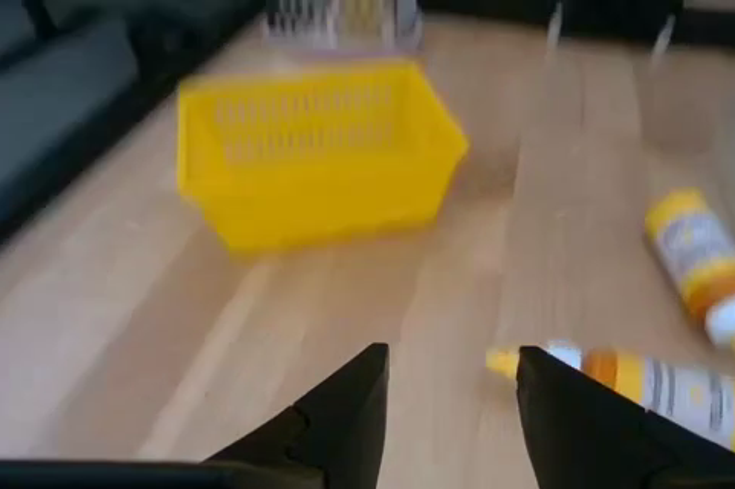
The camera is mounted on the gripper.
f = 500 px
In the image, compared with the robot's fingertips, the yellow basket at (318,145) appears higher.
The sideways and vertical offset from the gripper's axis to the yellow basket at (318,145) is 0.072 m to the left and 0.025 m up.
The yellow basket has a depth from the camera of 0.347 m.
